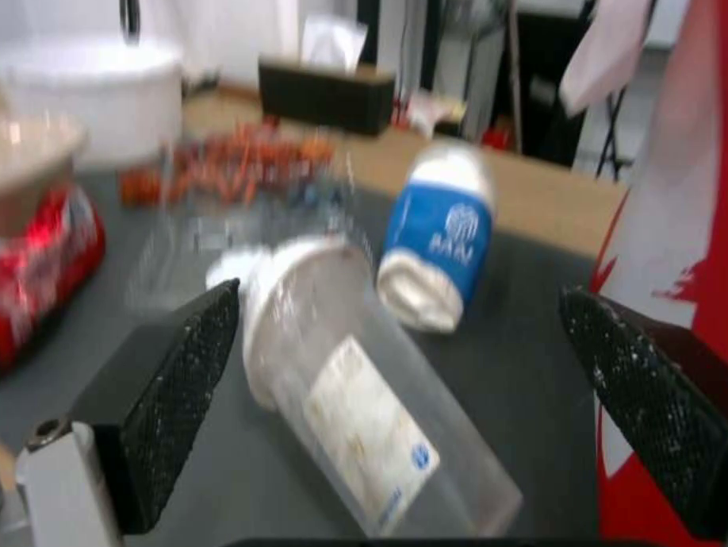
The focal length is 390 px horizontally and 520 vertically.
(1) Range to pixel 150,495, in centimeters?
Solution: 7.9 centimeters
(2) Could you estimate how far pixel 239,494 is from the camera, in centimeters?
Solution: 22.0 centimeters
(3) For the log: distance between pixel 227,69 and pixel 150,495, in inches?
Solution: 34.1 inches
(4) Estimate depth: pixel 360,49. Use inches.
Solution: 26.2 inches
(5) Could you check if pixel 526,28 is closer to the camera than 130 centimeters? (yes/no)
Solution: No
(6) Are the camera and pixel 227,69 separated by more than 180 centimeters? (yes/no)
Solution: No
